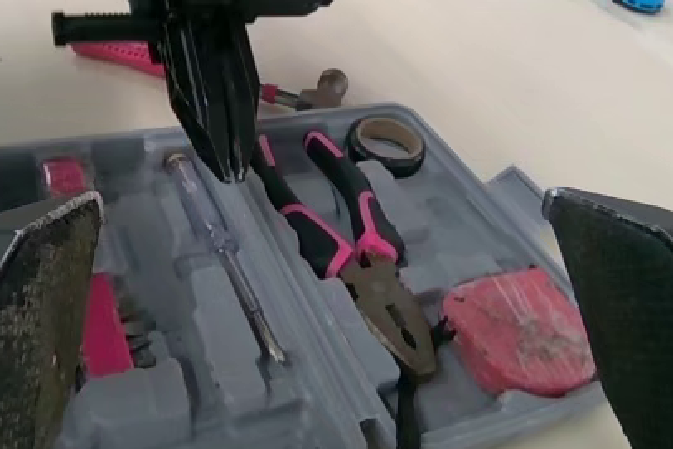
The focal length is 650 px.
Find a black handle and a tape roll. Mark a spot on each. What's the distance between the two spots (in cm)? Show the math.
Black handle: pixel (378, 239), depth ≈ 28.7 cm
Tape roll: pixel (385, 140), depth ≈ 35.0 cm
Offset across the image ≈ 5.0 cm
Depth offset = 35.0 - 28.7 = 6.3 cm
Straight-line distance = sqrt(offset across the image^2 + depth offset^2) = sqrt(5.0^2 + 6.3^2) = 8.0 cm
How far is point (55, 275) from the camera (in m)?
0.082
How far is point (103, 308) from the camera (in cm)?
24.4
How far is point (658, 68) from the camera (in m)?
0.493
